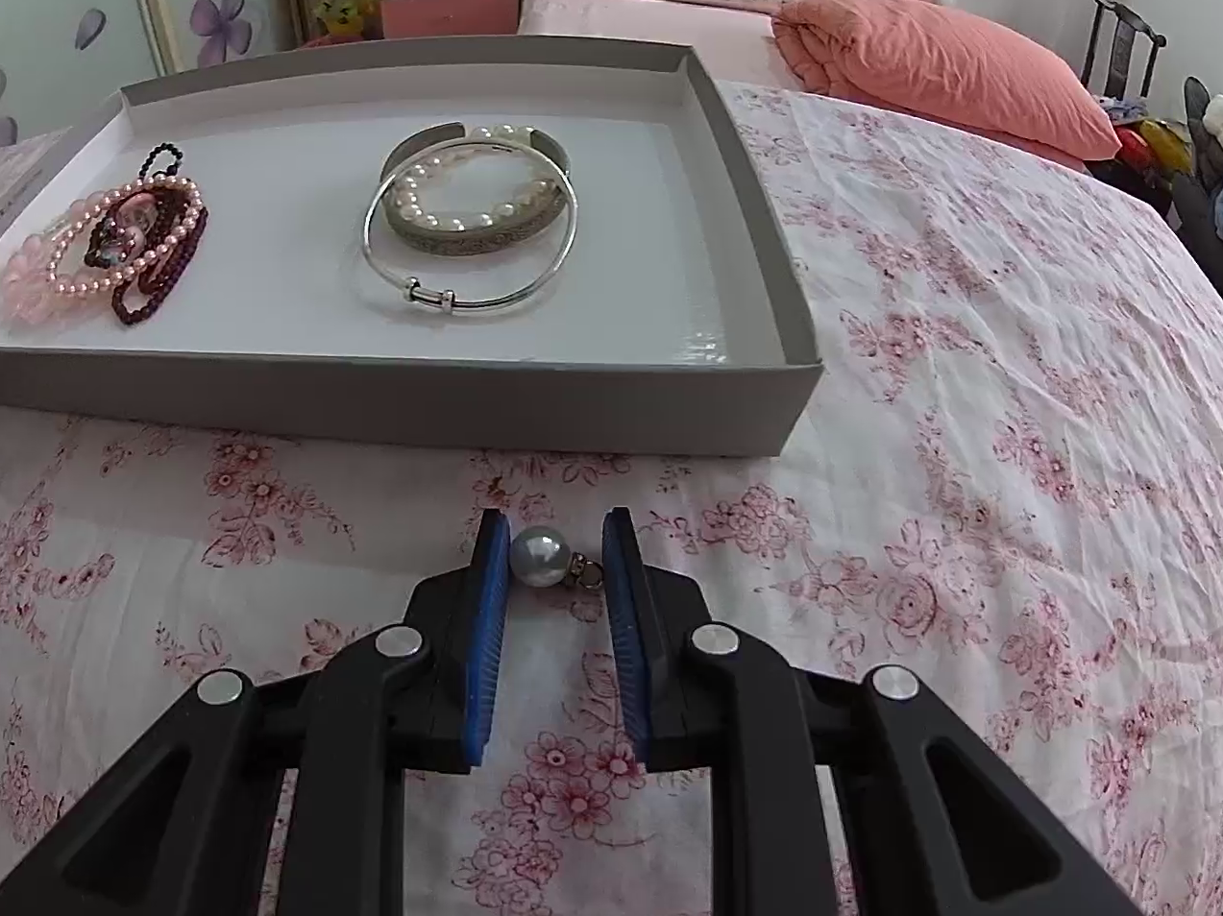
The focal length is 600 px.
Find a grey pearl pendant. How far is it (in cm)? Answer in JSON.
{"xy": [539, 551], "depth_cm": 11.8}
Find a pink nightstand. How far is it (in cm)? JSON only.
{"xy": [459, 5], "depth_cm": 154.7}
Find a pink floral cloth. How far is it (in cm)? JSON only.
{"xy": [1040, 486], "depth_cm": 13.7}
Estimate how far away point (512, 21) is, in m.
1.586
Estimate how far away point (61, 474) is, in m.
0.134
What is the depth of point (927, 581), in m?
0.121
